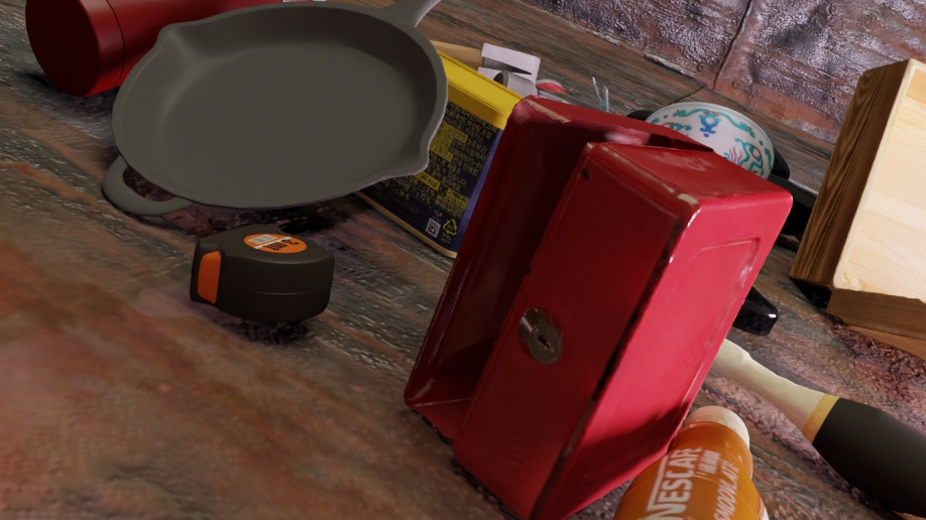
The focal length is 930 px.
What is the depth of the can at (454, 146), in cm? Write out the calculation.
Endpoints: (492, 80), (404, 228)
Real span ≈ 12.0 cm
Apparent span = √((492 − 404)² + (228 − 80)²) = 172 px
Distance from the camera = focal length × real span / apparent span = 930 × 12.0 / 172 = 64.9 cm
